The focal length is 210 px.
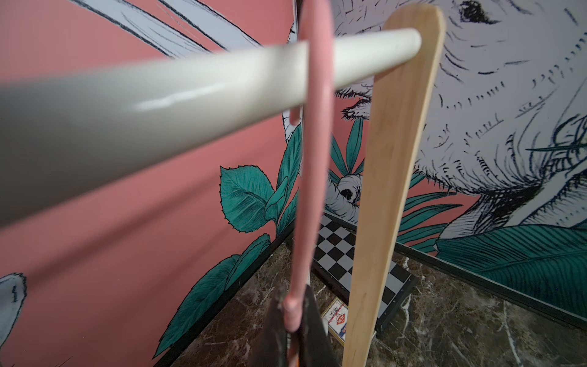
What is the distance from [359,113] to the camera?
1.763ft

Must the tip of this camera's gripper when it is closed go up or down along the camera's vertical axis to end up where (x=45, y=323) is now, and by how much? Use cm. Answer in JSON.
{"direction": "down", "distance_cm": 13.0}

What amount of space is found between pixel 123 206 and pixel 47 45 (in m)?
0.199

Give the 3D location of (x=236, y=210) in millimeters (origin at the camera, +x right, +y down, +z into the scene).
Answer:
(-124, 72, 495)

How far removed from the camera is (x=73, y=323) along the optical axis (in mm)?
294

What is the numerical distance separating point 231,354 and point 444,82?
63.8 cm

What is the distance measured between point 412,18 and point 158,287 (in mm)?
489

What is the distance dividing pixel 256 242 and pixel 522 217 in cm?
58.3

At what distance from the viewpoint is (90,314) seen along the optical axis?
0.307m

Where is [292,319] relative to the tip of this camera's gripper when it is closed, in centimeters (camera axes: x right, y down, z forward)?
(0.1, -0.4, -2.4)

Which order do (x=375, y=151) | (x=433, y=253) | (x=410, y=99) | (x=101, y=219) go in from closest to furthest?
1. (x=410, y=99)
2. (x=375, y=151)
3. (x=101, y=219)
4. (x=433, y=253)

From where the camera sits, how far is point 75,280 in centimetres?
28.7

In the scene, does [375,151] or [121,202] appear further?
[121,202]

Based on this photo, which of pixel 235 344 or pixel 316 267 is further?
pixel 316 267

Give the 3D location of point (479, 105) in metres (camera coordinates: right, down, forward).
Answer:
(0.354, -0.125, 0.378)

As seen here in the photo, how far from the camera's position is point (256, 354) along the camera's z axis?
0.199 ft

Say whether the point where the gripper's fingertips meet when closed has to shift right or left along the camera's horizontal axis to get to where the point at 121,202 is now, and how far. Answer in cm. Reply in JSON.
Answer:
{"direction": "left", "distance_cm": 25.3}

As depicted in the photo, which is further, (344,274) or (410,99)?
(344,274)

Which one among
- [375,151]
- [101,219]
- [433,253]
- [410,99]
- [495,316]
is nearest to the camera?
[410,99]

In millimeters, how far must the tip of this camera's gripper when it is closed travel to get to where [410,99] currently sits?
106

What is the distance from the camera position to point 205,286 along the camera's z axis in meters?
0.467

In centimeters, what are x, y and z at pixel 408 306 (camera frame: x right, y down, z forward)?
(24.8, 24.8, 42.3)

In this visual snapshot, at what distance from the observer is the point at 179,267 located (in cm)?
40.8

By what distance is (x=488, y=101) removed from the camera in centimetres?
36.8

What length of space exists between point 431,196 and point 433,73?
50.1 centimetres

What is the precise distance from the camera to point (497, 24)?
1.069ft

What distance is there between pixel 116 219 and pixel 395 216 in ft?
1.234
